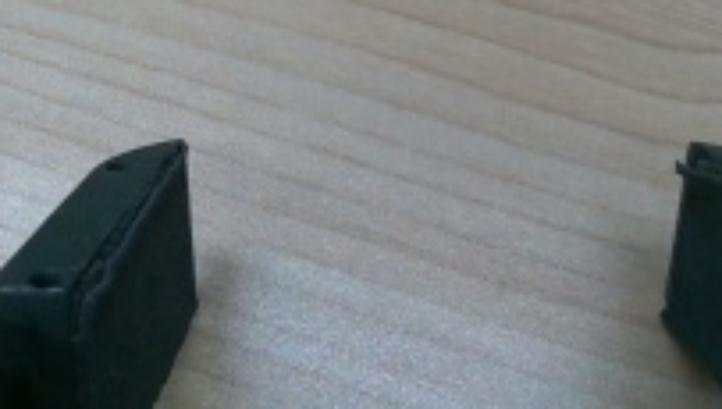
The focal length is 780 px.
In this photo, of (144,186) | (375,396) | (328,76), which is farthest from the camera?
(328,76)

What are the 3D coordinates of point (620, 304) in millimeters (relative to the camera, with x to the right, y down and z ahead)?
(36, 14, 109)

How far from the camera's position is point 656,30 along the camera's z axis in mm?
127

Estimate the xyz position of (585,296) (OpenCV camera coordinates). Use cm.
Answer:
(3.1, 1.3, 10.9)

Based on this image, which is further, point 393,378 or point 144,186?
point 393,378

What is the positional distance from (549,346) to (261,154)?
5.1 centimetres

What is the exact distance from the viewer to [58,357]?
6.5cm

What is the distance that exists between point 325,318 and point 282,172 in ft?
0.08

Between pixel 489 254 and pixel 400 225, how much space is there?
1.4 cm

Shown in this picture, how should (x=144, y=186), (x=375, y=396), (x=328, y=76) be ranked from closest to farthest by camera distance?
1. (x=144, y=186)
2. (x=375, y=396)
3. (x=328, y=76)

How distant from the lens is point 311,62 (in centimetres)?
12.7

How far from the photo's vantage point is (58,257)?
68 mm

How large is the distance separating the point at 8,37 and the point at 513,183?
0.09 m

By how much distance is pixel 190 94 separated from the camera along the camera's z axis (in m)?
0.12

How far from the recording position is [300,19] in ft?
0.43

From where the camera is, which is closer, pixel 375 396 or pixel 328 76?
pixel 375 396

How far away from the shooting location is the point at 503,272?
0.365 ft

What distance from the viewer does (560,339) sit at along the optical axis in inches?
4.21

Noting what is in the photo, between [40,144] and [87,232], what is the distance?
0.06 m

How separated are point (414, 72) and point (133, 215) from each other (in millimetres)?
62

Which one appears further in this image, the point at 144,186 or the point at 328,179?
the point at 328,179

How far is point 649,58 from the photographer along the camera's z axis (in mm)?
125

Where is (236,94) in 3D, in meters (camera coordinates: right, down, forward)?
(-0.020, -0.018, 0.124)
